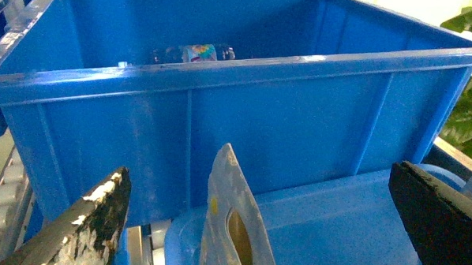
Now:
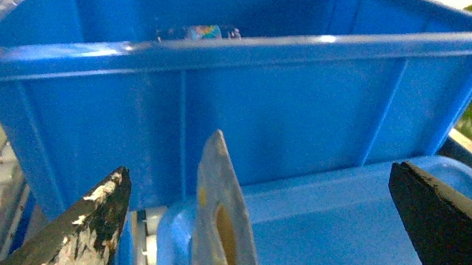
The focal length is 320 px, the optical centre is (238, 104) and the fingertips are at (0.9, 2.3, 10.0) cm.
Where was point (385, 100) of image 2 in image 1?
[373, 113]
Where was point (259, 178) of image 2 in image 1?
[257, 190]
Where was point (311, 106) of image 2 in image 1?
[304, 121]
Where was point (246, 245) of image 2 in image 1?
[262, 244]
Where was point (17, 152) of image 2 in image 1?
[30, 170]
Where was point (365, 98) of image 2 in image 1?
[355, 112]
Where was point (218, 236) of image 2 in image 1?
[231, 240]
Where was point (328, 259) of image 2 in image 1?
[326, 264]
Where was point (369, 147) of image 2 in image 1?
[361, 157]
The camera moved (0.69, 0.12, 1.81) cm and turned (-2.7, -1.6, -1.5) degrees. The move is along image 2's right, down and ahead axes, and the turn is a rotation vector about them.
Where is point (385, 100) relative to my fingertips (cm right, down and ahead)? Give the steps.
In image 1: (373, 113)
Lens distortion: small
With the camera's turn undone = (373, 113) rotated by (2.7, 1.6, 1.5) degrees = (383, 102)
Parallax in x = 383 − 385 = -2 px, too small to triangulate
Estimated depth ≈ 29.8 cm
Right of the camera = (x − centre x) × depth / focal length = (385 − 238) × 29.8 / 320 = 13.7 cm
Down from the camera = (y − centre y) × depth / focal length = (100 − 104) × 29.8 / 320 = -0.4 cm
From the fingertips = (right, down, depth) − fingertips = (13.7, -0.4, 29.8) − (0.9, 2.3, 10.0) = (12.8, -2.7, 19.8) cm
Would closing now pinch that exact spot? no
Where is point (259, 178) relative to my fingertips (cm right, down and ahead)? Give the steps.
In image 1: (257, 190)
Lens distortion: small
With the camera's turn undone = (257, 190) rotated by (2.7, 1.6, 1.5) degrees = (264, 175)
Parallax in x = 264 − 259 = 5 px, too small to triangulate
Estimated depth ≈ 31.4 cm
Right of the camera = (x − centre x) × depth / focal length = (259 − 238) × 31.4 / 320 = 2.1 cm
Down from the camera = (y − centre y) × depth / focal length = (178 − 104) × 31.4 / 320 = 7.3 cm
From the fingertips = (right, down, depth) − fingertips = (2.1, 7.3, 31.4) − (0.9, 2.3, 10.0) = (1.2, 5.0, 21.4) cm
Would closing now pinch that exact spot? no
